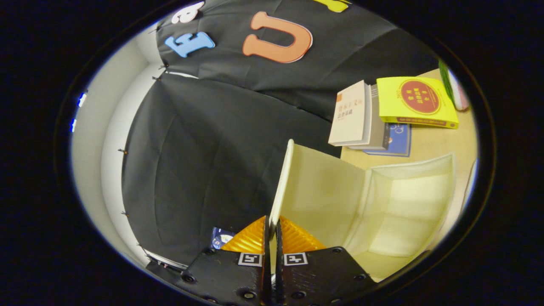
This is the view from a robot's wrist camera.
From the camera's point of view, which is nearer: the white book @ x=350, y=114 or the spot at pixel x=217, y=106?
The white book @ x=350, y=114, by the look of it.

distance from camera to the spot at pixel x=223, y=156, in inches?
About 34.8 inches from the camera.

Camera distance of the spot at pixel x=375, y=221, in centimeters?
Maybe 21.1 centimeters.

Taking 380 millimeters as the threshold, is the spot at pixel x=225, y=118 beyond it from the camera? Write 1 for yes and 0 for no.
1

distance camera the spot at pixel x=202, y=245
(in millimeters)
Looks like 801 millimeters.

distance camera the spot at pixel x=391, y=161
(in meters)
Depth: 0.312 meters.

